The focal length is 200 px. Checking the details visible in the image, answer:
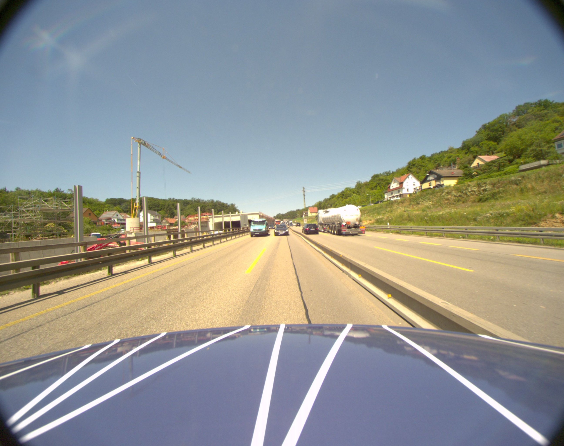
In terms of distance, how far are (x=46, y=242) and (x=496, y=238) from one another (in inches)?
1828

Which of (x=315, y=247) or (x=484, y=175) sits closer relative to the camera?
(x=315, y=247)

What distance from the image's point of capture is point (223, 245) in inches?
637

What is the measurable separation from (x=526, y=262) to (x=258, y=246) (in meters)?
12.8

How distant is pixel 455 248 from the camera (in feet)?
34.8

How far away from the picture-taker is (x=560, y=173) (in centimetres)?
2661

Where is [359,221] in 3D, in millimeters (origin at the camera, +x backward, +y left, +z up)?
(-19800, -7596, 378)

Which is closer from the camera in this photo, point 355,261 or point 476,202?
point 355,261

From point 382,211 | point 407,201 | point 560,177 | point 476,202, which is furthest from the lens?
point 382,211

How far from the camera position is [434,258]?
27.0 feet

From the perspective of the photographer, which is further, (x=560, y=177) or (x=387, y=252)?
(x=560, y=177)

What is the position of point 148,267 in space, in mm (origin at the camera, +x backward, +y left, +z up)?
(-8470, 5738, -1810)

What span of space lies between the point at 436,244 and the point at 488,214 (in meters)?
9.70

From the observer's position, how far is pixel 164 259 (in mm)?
10399

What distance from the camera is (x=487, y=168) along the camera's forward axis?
198ft

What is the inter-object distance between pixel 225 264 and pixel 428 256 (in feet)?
28.8

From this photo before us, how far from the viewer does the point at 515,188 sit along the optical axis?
29.6 m

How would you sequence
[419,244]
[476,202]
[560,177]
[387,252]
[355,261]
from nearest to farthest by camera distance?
[355,261] < [387,252] < [419,244] < [560,177] < [476,202]

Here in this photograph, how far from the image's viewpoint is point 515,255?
8.26 m

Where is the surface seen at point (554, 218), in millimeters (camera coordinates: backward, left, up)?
(-13634, -18670, 480)

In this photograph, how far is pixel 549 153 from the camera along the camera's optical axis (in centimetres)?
4773

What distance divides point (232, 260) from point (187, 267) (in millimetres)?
1997

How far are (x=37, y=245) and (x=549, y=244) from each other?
47.2 m
